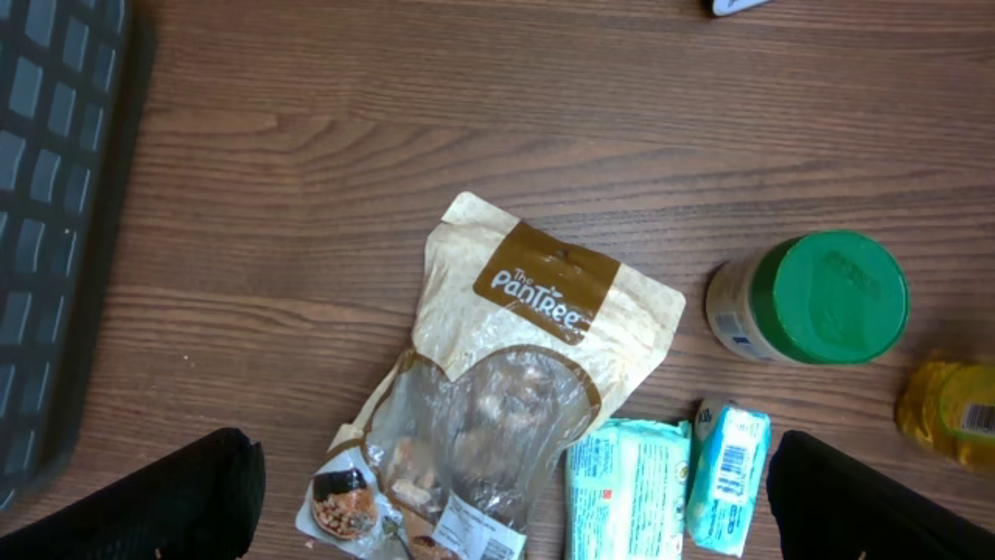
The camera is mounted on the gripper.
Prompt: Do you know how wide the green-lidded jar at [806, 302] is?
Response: 6.2 cm

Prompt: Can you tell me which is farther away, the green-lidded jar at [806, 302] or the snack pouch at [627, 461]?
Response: the snack pouch

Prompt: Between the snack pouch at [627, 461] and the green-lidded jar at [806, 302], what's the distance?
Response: 12.8 cm

